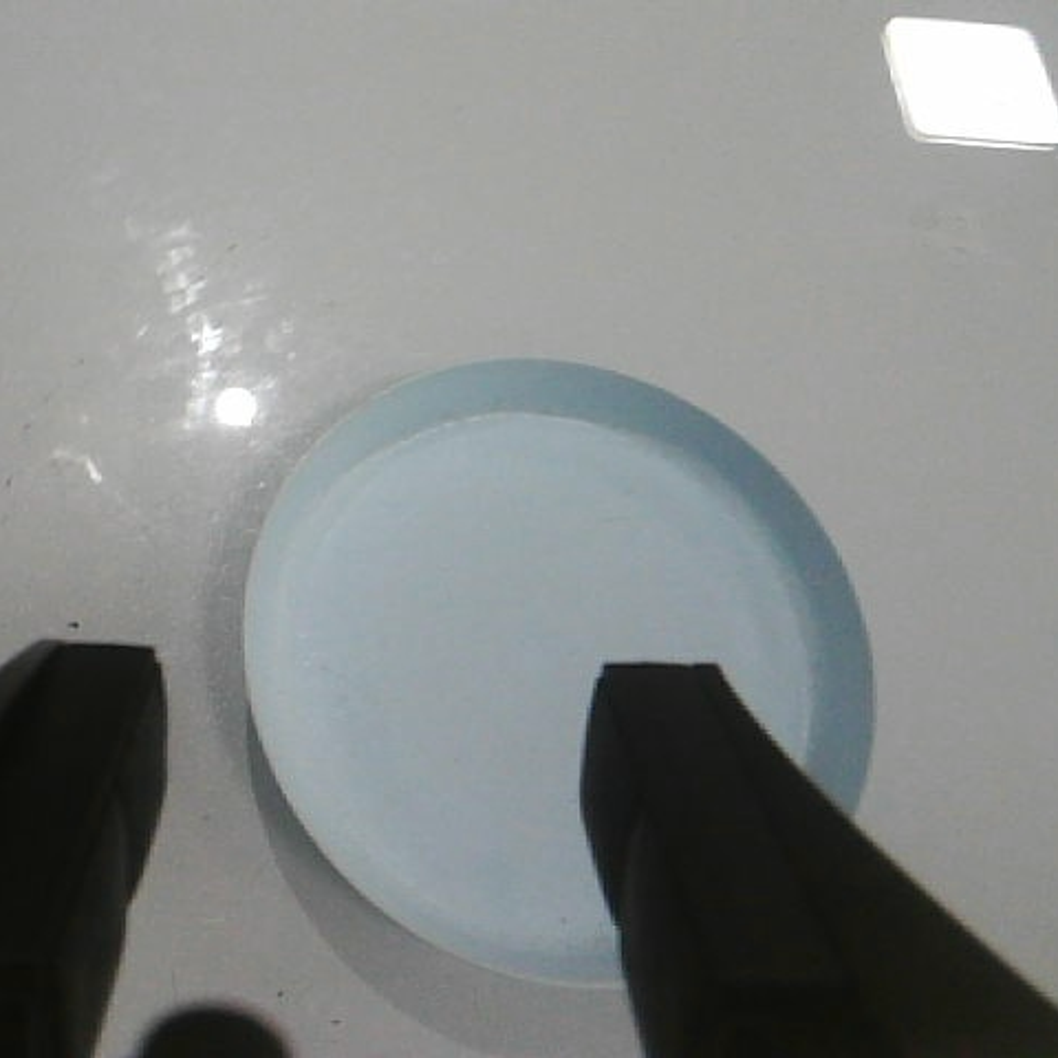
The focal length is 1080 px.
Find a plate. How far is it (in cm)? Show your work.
Location: (508, 527)
Endpoints: (307, 826), (782, 478)
Apparent size = sqrt((782 - 307)^2 + (826 - 478)^2) = 589 px
Actual size: about 18.4 cm
Depth = focal length * actual size / apparent size = 1080 * 18.4 / 589 = 33.7 cm
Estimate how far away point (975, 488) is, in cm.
37.2
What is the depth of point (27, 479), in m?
0.342
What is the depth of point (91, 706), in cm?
9.8
